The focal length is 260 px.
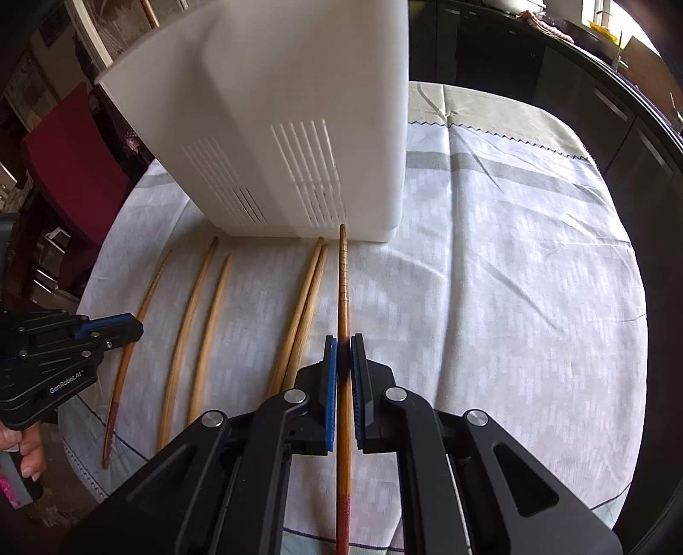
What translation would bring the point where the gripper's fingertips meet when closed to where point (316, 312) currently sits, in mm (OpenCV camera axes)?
(-15, -18, 30)

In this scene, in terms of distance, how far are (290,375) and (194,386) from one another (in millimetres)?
73

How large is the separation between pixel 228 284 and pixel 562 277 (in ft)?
0.80

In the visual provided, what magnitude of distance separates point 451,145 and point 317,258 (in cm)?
16.4

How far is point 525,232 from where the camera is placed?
0.16 m

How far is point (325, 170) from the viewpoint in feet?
0.37

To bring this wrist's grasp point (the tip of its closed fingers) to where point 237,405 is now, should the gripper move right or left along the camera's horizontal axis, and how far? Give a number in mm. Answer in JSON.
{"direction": "left", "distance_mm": 64}

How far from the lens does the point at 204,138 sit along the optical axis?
3.88 inches

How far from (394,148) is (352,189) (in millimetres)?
32

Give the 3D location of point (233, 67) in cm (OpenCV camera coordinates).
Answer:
(-3.7, -7.5, 6.4)

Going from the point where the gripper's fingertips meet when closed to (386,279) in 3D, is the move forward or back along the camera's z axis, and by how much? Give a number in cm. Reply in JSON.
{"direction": "forward", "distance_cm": 3.2}

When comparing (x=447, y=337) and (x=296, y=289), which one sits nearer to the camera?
(x=447, y=337)

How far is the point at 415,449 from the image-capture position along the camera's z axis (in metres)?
0.06

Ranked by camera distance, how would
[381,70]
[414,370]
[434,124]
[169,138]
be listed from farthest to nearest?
[434,124] → [414,370] → [169,138] → [381,70]

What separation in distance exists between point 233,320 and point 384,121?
5.80 inches

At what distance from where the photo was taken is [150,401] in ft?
0.49

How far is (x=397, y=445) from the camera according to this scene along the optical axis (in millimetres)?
66

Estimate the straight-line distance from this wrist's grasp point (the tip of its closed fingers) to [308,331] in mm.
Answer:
33

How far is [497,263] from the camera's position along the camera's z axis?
0.15 metres

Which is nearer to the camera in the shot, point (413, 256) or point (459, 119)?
point (413, 256)

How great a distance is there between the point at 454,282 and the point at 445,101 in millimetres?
237

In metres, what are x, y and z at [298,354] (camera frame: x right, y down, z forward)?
(-0.024, 0.042, 0.148)

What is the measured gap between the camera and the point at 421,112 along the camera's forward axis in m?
0.23

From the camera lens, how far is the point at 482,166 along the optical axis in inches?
7.39

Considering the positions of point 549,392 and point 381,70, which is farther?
point 549,392

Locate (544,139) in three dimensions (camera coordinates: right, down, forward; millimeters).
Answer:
(234, -162, 197)

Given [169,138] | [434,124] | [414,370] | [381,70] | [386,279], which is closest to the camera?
[381,70]
